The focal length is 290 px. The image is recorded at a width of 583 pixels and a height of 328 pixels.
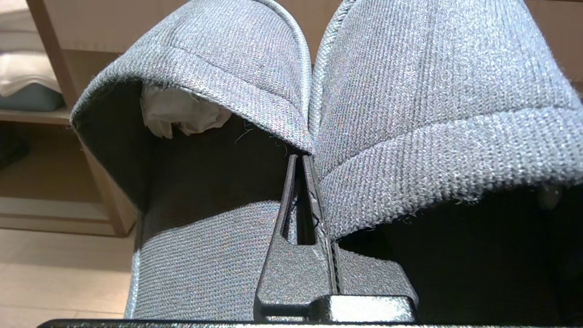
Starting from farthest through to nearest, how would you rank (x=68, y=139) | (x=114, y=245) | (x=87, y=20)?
(x=68, y=139) → (x=114, y=245) → (x=87, y=20)

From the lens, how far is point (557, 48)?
23.13 inches

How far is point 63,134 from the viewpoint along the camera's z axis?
48.96 inches

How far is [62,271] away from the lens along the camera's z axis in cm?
86.0

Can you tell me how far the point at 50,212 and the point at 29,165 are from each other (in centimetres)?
31.5

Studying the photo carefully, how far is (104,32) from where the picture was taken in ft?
2.008

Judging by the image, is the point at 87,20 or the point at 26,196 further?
the point at 26,196

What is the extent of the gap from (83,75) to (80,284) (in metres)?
0.568

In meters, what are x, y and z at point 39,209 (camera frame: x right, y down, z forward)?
(-0.803, 0.135, 0.950)

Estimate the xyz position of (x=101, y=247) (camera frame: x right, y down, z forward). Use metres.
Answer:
(-0.593, 0.253, 0.931)

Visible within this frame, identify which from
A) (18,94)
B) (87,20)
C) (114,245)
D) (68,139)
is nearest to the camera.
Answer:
(87,20)

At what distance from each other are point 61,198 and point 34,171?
0.716 feet

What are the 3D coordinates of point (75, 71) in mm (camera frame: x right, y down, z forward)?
(-500, -223, 688)

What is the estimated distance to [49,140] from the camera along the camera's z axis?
3.994 feet

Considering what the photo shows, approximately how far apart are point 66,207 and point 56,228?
7.2cm

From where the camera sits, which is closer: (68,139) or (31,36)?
(31,36)

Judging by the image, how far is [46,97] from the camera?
74.0 centimetres

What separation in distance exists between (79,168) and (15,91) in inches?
17.95

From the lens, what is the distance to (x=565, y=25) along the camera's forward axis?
0.566 metres

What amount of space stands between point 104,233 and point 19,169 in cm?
46.5

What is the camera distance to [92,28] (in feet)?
1.998

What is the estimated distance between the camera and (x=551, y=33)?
1.883 feet
